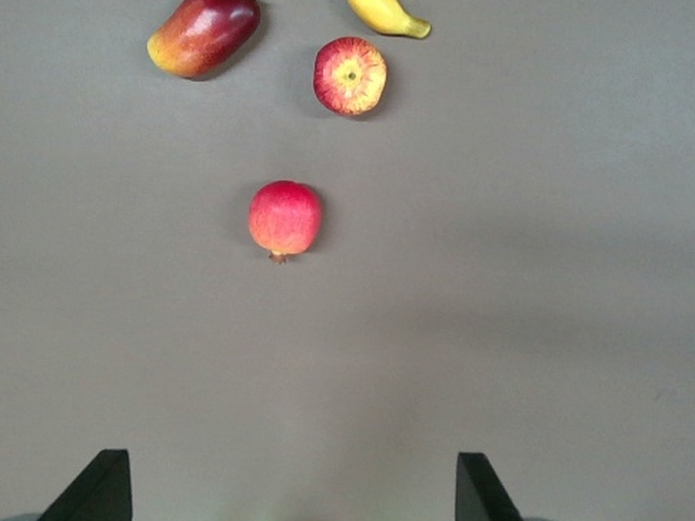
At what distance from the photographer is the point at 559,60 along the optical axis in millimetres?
581

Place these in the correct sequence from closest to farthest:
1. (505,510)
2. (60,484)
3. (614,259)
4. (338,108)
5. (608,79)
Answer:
(505,510) < (338,108) < (608,79) < (614,259) < (60,484)

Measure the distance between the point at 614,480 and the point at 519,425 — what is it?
0.14 meters

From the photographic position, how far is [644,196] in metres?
0.61

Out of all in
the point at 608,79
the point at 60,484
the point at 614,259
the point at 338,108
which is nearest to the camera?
the point at 338,108

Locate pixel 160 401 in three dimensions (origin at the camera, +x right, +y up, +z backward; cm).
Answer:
(-23.6, -17.8, -68.7)

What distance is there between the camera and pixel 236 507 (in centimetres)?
71.6

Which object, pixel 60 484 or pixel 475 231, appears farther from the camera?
pixel 60 484

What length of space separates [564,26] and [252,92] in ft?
1.08

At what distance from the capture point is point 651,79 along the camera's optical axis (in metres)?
0.58

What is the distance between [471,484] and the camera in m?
0.14

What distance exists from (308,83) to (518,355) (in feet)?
1.28

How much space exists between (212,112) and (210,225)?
0.413 ft

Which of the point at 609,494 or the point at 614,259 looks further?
the point at 609,494

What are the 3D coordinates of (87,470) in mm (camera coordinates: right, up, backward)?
(-64, -52, -132)

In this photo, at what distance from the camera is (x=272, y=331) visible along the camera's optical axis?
2.164 feet

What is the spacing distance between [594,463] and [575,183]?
34.3 centimetres

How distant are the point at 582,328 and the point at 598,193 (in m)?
0.15

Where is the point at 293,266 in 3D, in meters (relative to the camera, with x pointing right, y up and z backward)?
(-0.063, -0.008, -0.641)

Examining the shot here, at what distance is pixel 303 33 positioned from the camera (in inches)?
23.02

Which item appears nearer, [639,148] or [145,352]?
[639,148]

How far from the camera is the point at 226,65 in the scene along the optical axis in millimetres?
594

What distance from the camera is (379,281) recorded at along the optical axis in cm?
64.0
